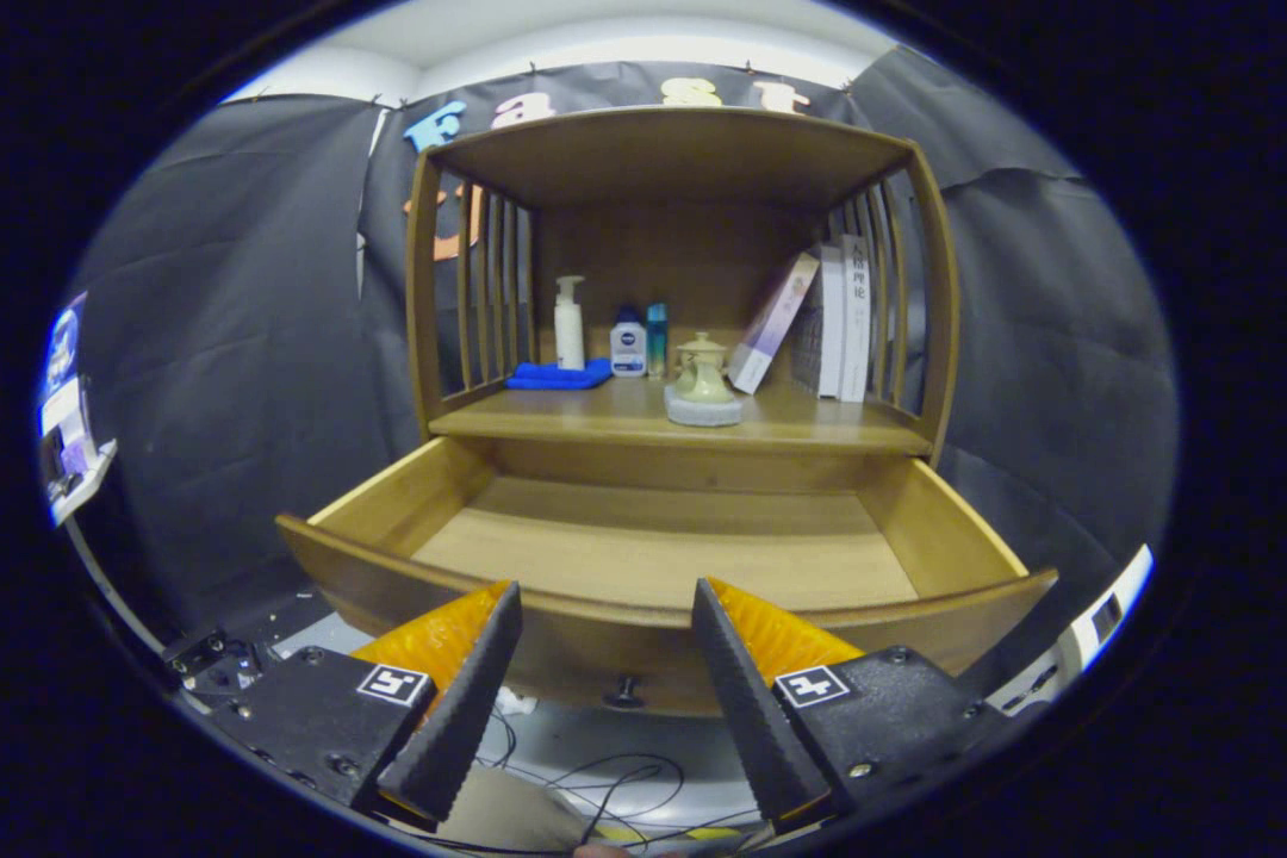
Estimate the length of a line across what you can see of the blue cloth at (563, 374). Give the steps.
Real span ≈ 16.1 cm
Edge pixels: (508, 378), (611, 372)
Span in the image = sqrt((611 - 508)^2 + (378 - 372)^2) = 103 px
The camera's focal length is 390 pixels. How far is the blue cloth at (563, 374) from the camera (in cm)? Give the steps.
Distance = focal length * real span / span in the image = 390 * 16.1 / 103 = 61.0 cm
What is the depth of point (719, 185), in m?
0.444
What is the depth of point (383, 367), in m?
1.021
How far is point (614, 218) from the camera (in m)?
0.576
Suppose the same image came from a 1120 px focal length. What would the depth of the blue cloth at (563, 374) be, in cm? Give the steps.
Distance = focal length * real span / span in the image = 1120 * 16.1 / 103 = 175.1 cm
